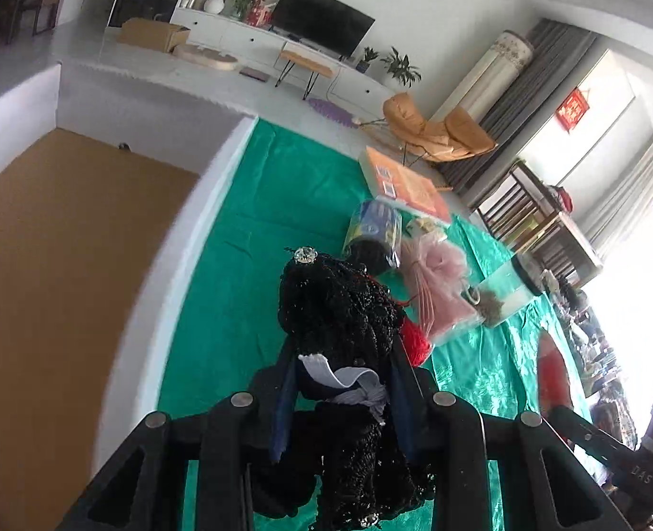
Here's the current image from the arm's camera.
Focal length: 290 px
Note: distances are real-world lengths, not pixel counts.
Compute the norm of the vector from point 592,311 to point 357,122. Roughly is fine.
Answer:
The distance is about 2.2 m.
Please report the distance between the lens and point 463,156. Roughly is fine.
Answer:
I'd estimate 2.0 m.
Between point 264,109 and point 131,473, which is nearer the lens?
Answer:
Closer: point 131,473
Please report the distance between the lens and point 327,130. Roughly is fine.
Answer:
That's 2.0 m.
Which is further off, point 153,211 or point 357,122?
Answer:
Point 357,122 is further away.
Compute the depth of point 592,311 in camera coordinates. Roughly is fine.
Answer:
Estimated at 1.1 m.
